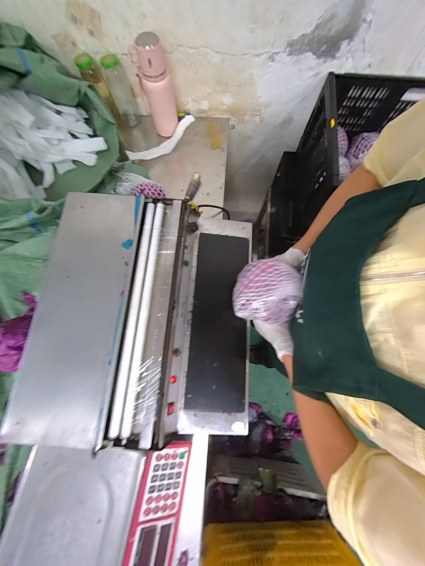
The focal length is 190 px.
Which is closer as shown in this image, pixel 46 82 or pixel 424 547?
pixel 424 547

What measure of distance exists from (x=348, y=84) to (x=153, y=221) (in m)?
0.678

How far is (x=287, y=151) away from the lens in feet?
2.516

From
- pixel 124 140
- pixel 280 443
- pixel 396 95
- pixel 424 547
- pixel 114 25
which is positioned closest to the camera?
pixel 424 547

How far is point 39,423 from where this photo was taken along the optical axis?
32.2cm

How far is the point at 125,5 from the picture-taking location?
45.2cm

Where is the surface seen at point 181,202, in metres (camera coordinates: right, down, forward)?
(-0.068, -0.179, 0.431)

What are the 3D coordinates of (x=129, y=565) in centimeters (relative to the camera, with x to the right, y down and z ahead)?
(-14.5, 49.6, 34.0)

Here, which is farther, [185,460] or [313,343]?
[185,460]

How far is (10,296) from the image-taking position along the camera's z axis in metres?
0.527

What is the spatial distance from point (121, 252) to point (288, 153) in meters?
0.768

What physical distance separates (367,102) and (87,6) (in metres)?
0.778

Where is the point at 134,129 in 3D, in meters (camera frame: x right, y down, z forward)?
(-0.270, -0.530, 0.668)

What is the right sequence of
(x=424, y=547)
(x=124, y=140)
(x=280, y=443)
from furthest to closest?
(x=280, y=443), (x=124, y=140), (x=424, y=547)

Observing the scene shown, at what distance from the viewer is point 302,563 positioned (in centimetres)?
64.1

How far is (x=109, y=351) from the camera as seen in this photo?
353 millimetres

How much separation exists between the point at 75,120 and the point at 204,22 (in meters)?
0.433

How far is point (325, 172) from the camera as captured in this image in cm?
52.3

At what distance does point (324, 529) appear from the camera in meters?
0.773

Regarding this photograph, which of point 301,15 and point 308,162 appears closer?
point 301,15

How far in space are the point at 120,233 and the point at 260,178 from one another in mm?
769

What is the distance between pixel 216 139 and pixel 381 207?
2.002 ft

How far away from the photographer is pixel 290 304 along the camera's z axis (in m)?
0.328
